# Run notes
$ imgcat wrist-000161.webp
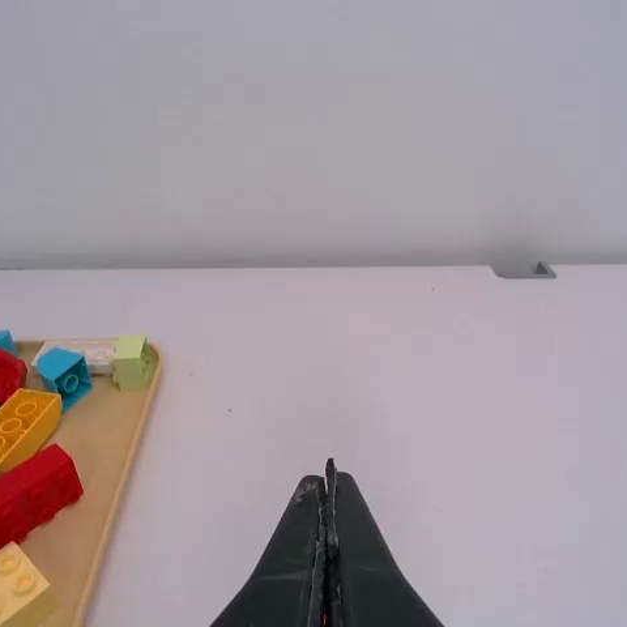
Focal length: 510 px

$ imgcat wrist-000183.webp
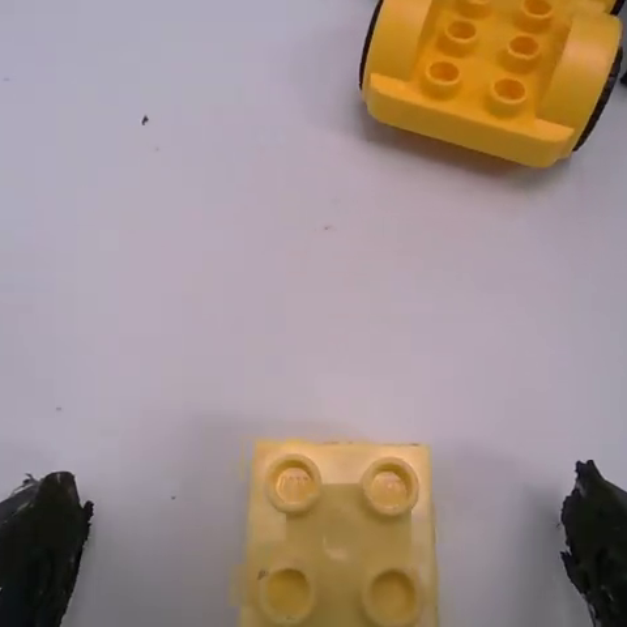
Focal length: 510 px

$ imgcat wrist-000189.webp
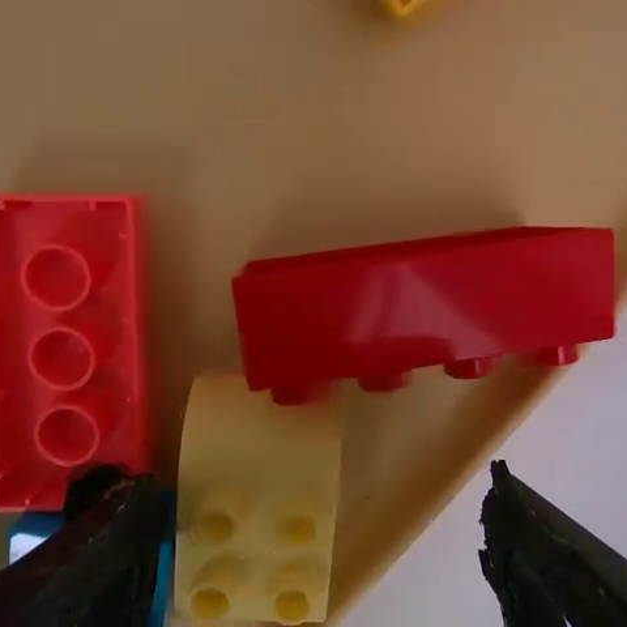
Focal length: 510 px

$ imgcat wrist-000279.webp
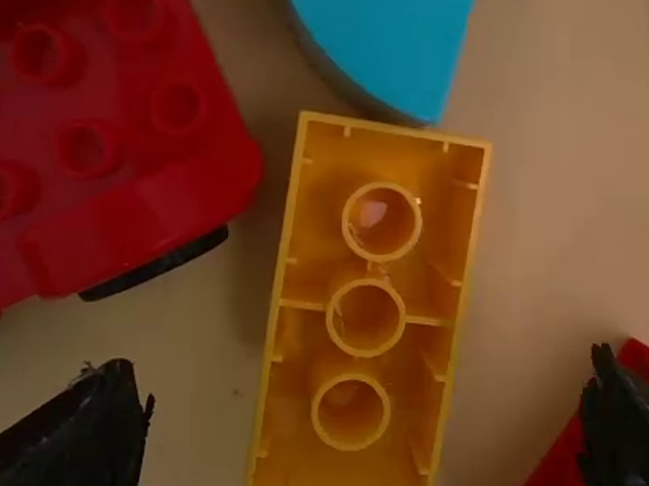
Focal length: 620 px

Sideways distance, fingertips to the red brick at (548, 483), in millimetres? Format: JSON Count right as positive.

{"right_mm": 39}

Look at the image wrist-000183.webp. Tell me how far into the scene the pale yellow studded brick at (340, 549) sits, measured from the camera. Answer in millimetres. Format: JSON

{"answer_mm": 85}

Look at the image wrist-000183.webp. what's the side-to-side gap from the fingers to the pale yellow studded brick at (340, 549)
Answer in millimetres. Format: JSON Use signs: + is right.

{"right_mm": 3}

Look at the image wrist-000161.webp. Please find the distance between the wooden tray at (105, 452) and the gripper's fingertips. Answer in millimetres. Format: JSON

{"answer_mm": 288}

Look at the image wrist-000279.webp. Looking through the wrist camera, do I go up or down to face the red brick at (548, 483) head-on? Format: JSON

{"answer": "down"}

